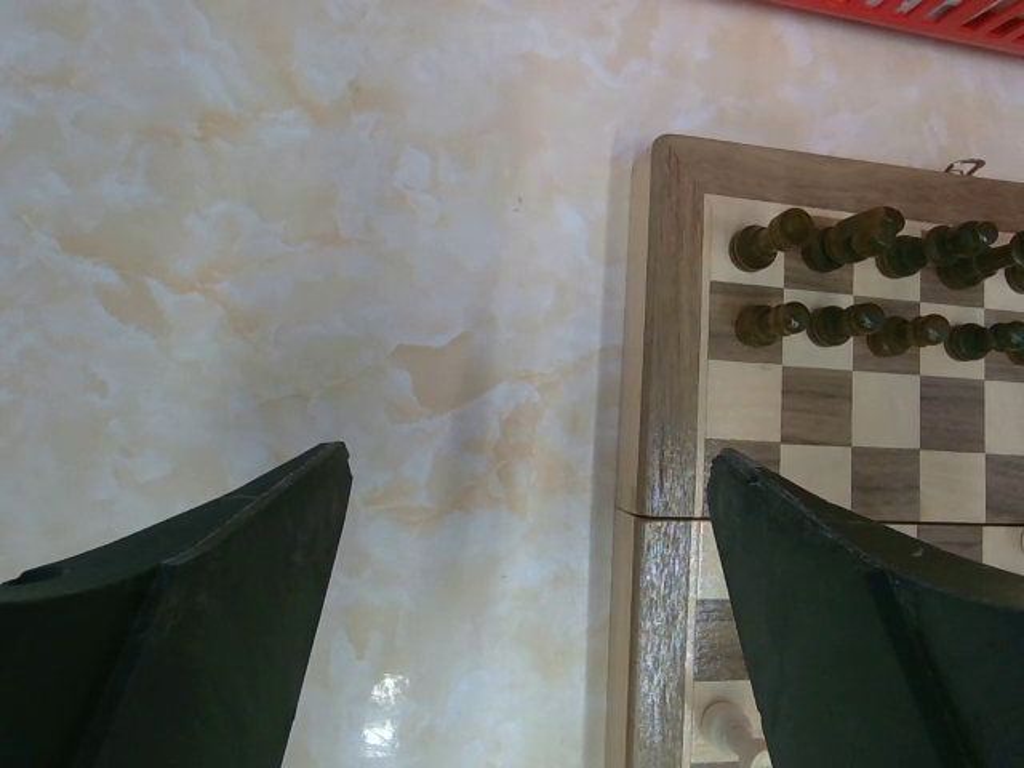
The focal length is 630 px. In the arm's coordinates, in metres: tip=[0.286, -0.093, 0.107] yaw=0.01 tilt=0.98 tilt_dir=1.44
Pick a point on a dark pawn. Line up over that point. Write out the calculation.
Dark pawn: pixel (762, 324)
Going straight down, the gripper lands at: (477, 457)
Error right in the image ≈ 0.097 m
Error up in the image ≈ 0.047 m
Image right, in the arm's axes = (cos(yaw), sin(yaw)) = (cos(0.01), sin(0.01)) = (1.000, 0.010)
Image up, in the arm's axes = (-sin(yaw), cos(yaw)) = (-0.010, 1.000)
Move = error right × image right + error up × image up = 0.097 × (1.000, 0.010) + 0.047 × (-0.010, 1.000) = (0.097, 0.048) m
New position = tip + move = (0.286, -0.093) + (0.097, 0.048) = (0.383, -0.045) m
Distance to move = √(0.097² + 0.048²) = 0.108 m
Lined up before moving (within 0.02 m)? 0.108 ≥ 0.02, so no
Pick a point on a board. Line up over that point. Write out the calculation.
Board: pixel (908, 439)
Going straight down, the gripper lands at: (477, 457)
Error right in the image ≈ 0.168 m
Error up in the image ≈ 0.006 m
Image right, in the arm's axes = (cos(yaw), sin(yaw)) = (cos(0.01), sin(0.01)) = (1.000, 0.010)
Image up, in the arm's axes = (-sin(yaw), cos(yaw)) = (-0.010, 1.000)
Move = error right × image right + error up × image up = 0.168 × (1.000, 0.010) + 0.006 × (-0.010, 1.000) = (0.168, 0.008) m
New position = tip + move = (0.286, -0.093) + (0.168, 0.008) = (0.454, -0.085) m
Distance to move = √(0.168² + 0.008²) = 0.168 m
Lined up before moving (within 0.02 m)? 0.168 ≥ 0.02, so no
